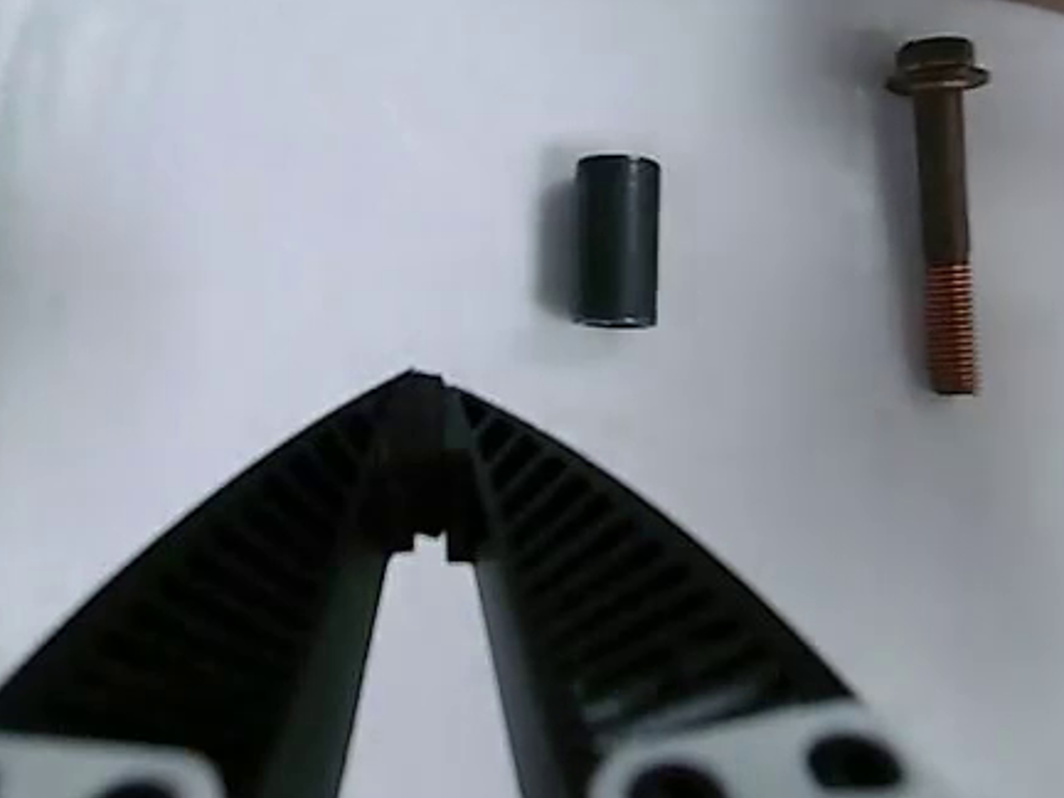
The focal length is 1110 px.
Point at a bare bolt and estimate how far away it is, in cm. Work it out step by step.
Position in the image: (942, 215)
Opposite edges: (926, 377), (940, 37)
Size in the image = √((940 - 926)² + (377 - 37)²) = 340 px
True size ≈ 7.3 cm
Depth = focal length · true size / size in the image = 1110 · 7.3 / 340 = 23.8 cm
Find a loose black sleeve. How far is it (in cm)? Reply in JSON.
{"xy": [614, 240], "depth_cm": 22.9}
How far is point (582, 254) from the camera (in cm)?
23.2
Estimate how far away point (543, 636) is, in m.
0.091
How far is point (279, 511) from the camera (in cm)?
10.8
